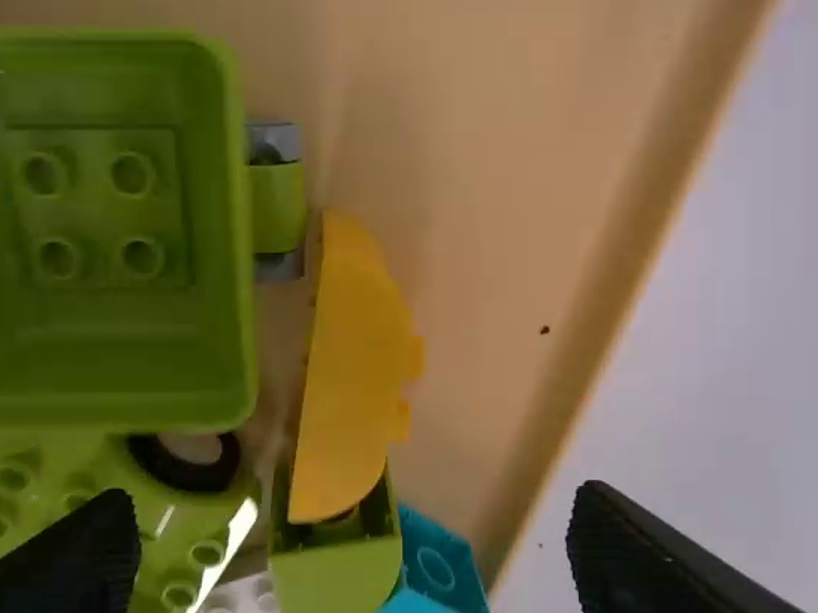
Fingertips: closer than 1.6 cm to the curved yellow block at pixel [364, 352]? No
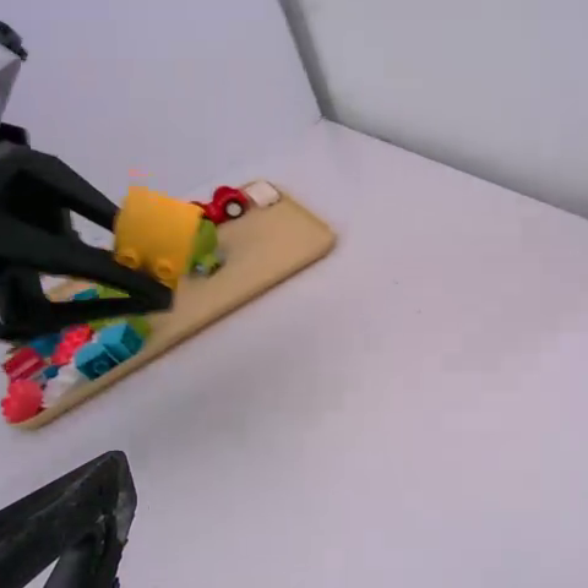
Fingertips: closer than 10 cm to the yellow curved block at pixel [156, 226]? No
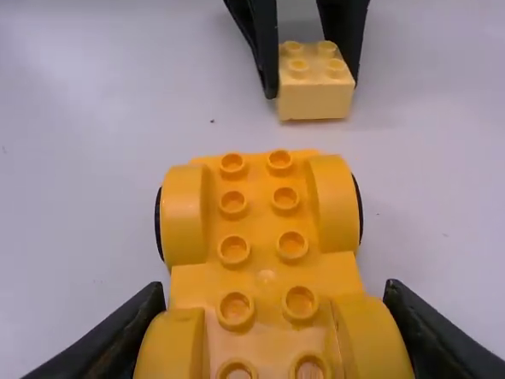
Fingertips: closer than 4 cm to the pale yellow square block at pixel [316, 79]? No
